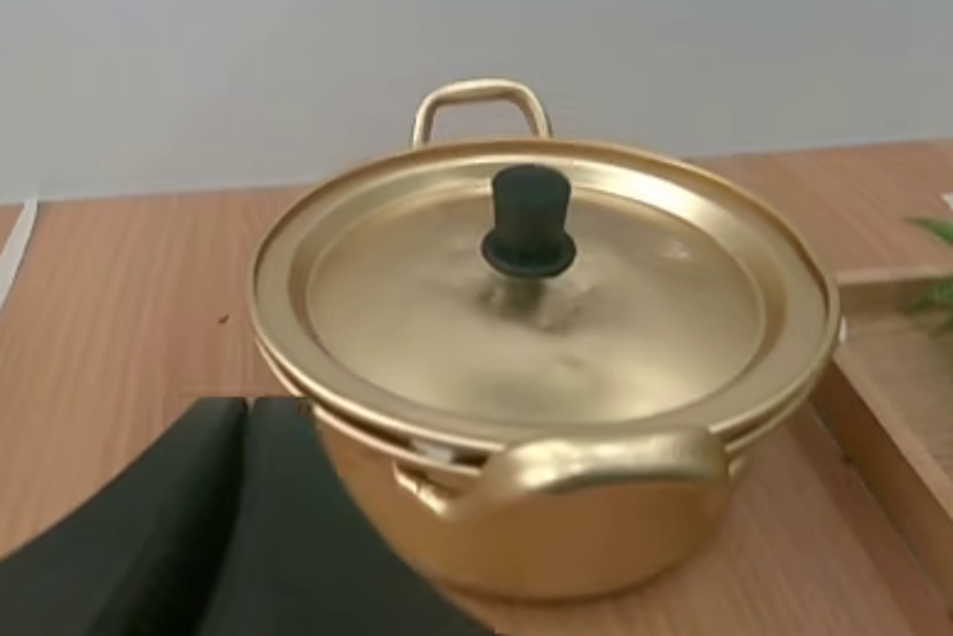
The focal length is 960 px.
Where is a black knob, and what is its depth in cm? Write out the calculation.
Position in the image: (528, 220)
Endpoints: (528, 163), (528, 282)
Size in the image = 282 − 163 = 119 px
Real size ≈ 3.5 cm
Depth = focal length × real size ÷ size in the image = 960 × 3.5 ÷ 119 = 28.2 cm
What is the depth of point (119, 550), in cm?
7.8
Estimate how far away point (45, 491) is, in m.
0.32
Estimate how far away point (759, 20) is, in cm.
47.0
